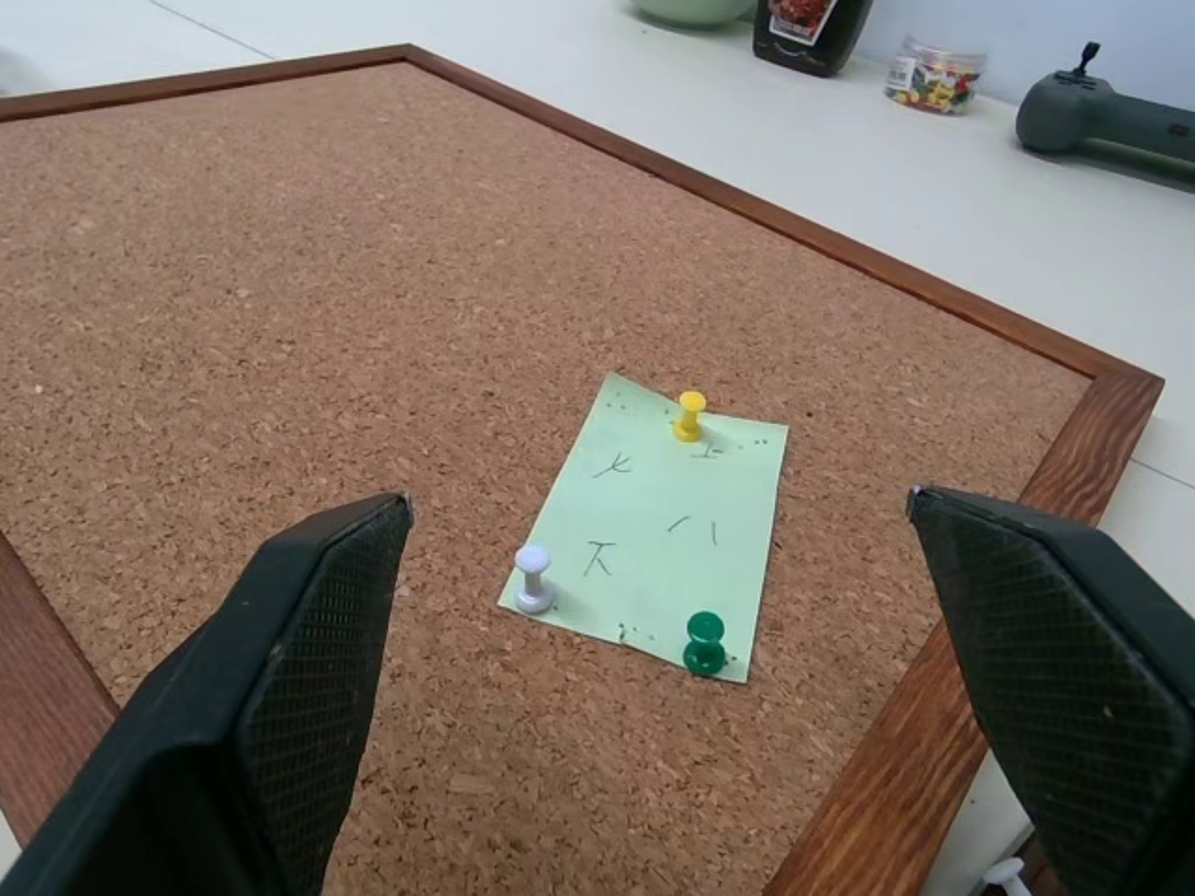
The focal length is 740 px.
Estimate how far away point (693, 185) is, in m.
0.308
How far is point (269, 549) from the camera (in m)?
0.076
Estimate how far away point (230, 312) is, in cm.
20.6
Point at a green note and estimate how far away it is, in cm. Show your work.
Location: (665, 532)
Edges: (549, 492), (766, 557)
Size in pixels = √((766 - 549)² + (557 - 492)²) = 227 px
Physical size ≈ 5.0 cm
Distance = focal length × physical size / size in pixels = 740 × 5.0 / 227 = 16.3 cm
